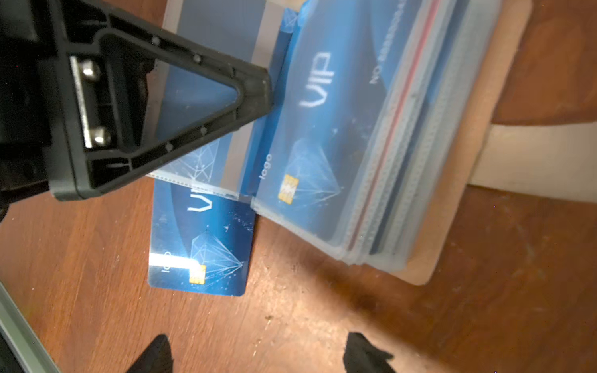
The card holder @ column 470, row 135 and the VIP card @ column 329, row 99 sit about 5.5 centimeters from each other.
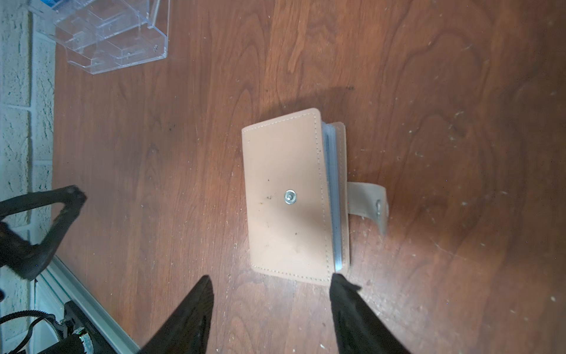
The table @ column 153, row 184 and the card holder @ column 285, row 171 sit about 20.8 centimeters from each other.
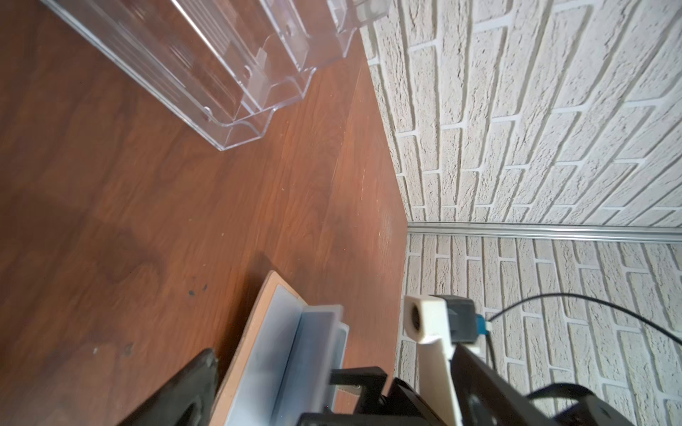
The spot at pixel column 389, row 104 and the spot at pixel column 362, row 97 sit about 12.5 centimeters from each other.
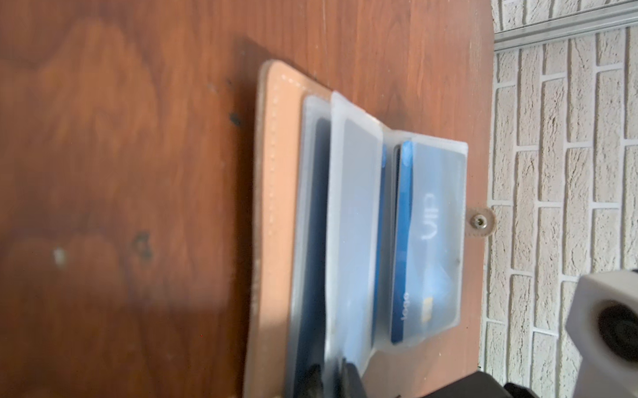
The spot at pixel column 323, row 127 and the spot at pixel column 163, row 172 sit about 4.9 centimeters from each other.
